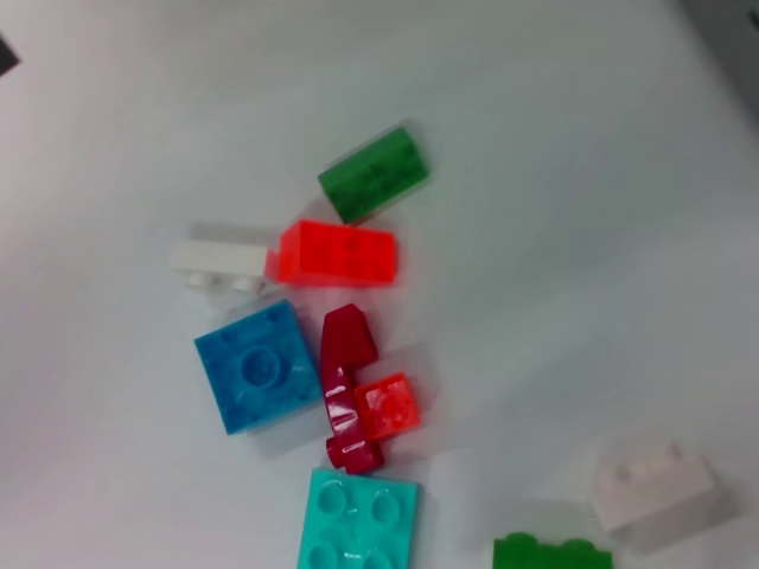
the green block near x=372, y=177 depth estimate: 0.23 metres
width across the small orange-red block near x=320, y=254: 0.02 metres
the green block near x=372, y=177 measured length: 0.03 metres
